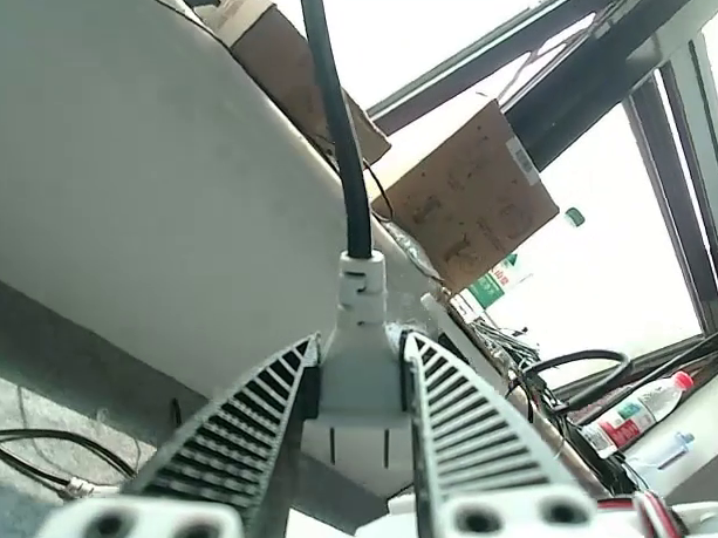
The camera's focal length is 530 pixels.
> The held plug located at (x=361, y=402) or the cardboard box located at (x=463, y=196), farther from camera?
the cardboard box
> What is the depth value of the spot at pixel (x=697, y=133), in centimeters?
roughly 163.4 centimeters
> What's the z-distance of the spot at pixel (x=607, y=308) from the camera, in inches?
roughly 81.5 inches
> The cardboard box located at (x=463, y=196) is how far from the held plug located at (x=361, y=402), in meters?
roughly 0.505 meters
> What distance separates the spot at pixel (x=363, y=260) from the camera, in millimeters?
roughly 128 millimeters
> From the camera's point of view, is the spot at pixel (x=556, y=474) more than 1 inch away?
yes
